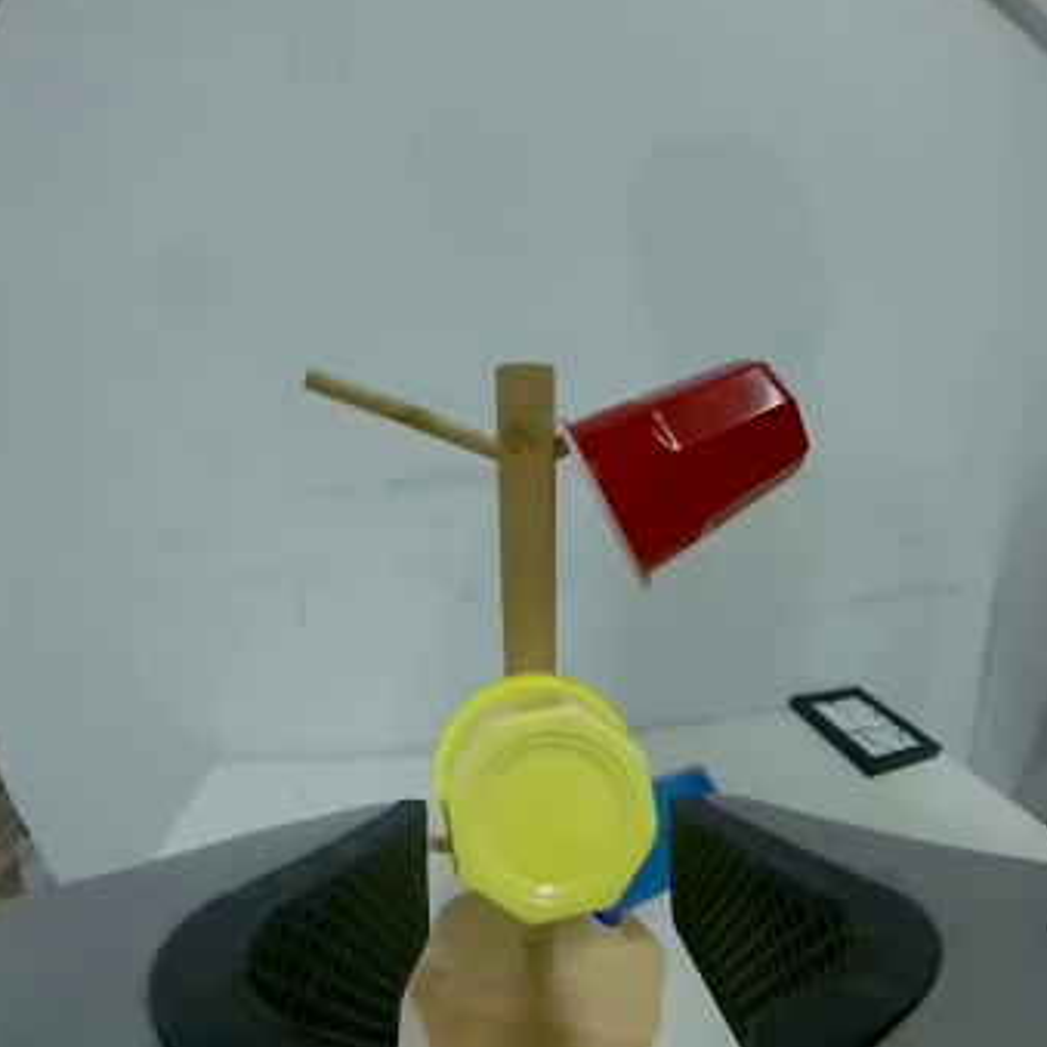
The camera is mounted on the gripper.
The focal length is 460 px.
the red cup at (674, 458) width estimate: 4.9 cm.
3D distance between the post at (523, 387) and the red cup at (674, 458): 5.6 cm.
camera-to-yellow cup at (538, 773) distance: 9.4 cm.
